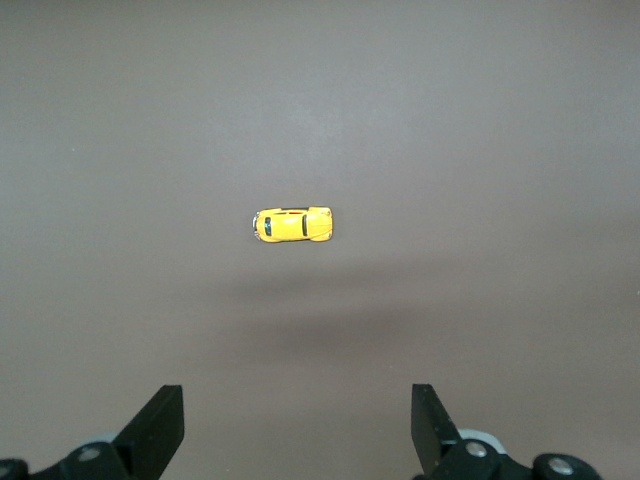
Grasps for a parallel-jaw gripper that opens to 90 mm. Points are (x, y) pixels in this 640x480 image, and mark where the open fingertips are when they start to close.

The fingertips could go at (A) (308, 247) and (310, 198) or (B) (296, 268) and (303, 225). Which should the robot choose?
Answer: A

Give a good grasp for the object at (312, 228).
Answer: [[292, 201], [294, 246]]

